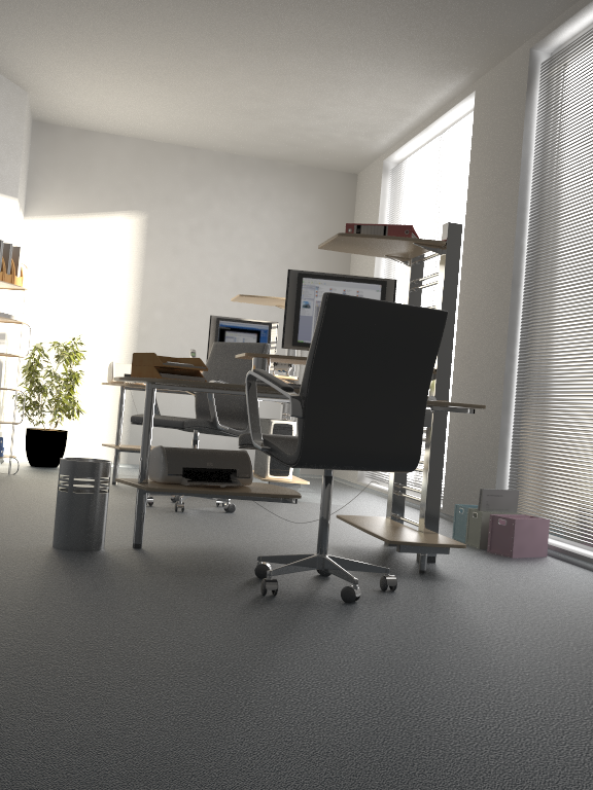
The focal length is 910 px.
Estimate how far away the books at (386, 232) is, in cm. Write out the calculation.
Opposite edges: (345, 228), (416, 231)
True size ≈ 34.1 cm
Size in the image = √((416 - 345)² + (231 - 228)²) = 71 px
Depth = focal length · true size / size in the image = 910 · 34.1 / 71 = 437.1 cm
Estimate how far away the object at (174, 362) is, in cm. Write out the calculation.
Opposite edges: (131, 363), (204, 363)
True size ≈ 33.1 cm
Size in the image = 204 - 131 = 73 px
Depth = focal length · true size / size in the image = 910 · 33.1 / 73 = 412.6 cm
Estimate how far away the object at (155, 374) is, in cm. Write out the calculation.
Opposite edges: (131, 370), (202, 374)
True size ≈ 32.2 cm
Size in the image = √((202 - 131)² + (374 - 370)²) = 71 px
Depth = focal length · true size / size in the image = 910 · 32.2 / 71 = 412.7 cm
